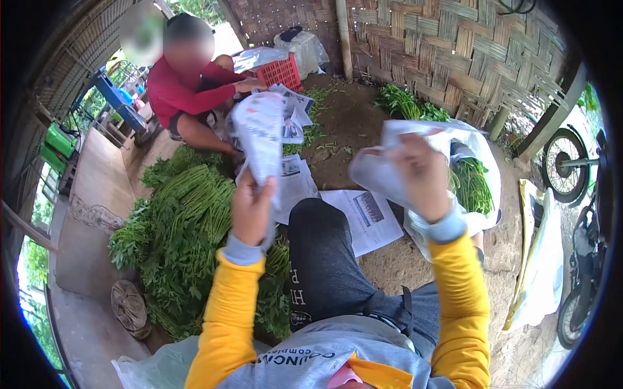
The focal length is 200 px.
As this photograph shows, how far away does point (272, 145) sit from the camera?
0.338 meters

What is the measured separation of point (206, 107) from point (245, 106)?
582 millimetres

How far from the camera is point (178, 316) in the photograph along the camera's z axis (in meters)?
0.687

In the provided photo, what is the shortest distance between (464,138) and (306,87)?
118.0cm

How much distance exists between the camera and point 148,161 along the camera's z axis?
1.374 m

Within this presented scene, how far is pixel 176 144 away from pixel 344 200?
1504 mm

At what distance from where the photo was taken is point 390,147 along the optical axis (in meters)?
0.238

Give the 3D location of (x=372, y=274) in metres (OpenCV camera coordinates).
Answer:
(0.267, 0.328, 0.754)

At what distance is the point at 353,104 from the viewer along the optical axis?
122.8cm

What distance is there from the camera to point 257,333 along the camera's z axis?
642 mm

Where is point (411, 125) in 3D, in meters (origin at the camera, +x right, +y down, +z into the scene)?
(0.138, -0.094, 0.231)

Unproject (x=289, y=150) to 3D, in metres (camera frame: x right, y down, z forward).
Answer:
(-0.108, -0.255, 1.111)

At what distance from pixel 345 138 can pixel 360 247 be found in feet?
2.030

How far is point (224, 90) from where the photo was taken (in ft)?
2.555

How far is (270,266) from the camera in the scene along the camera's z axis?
28.74 inches

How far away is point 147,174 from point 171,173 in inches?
6.59

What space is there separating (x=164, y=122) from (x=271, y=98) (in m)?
0.951

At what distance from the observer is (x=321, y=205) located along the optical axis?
0.478m
